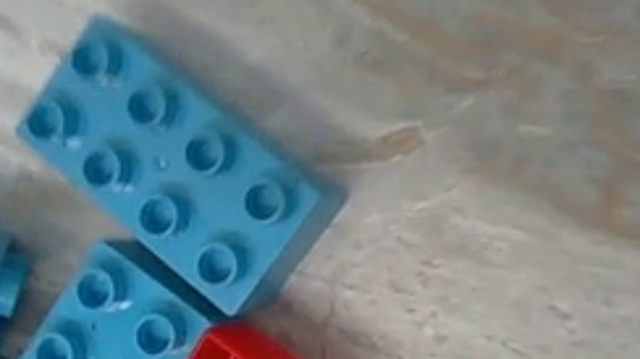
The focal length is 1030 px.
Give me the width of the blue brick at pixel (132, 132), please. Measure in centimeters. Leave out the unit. 3.1
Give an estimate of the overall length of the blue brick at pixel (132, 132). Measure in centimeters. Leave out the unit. 6.6
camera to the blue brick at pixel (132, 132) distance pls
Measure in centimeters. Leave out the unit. 21.3
